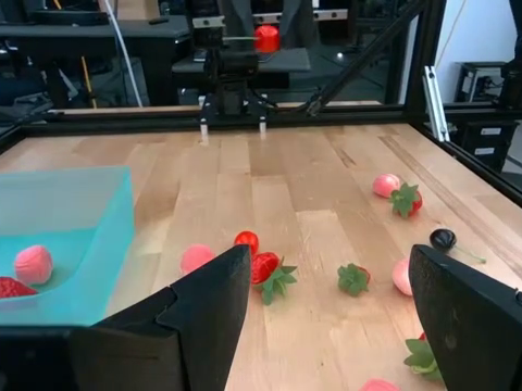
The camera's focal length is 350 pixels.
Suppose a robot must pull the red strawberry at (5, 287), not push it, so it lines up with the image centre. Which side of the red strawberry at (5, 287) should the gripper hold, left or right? right
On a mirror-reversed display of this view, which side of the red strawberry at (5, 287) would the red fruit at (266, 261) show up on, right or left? left
